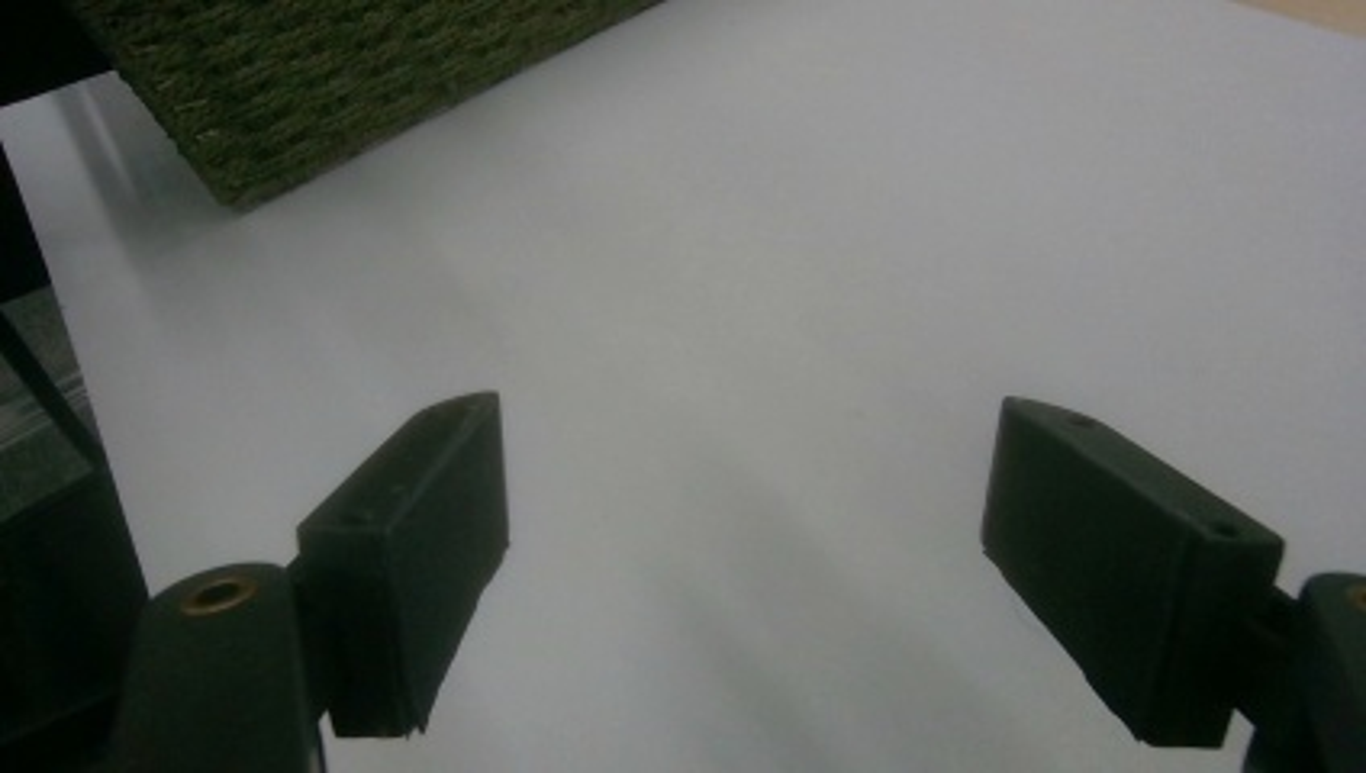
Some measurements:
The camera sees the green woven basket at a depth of 29 cm.
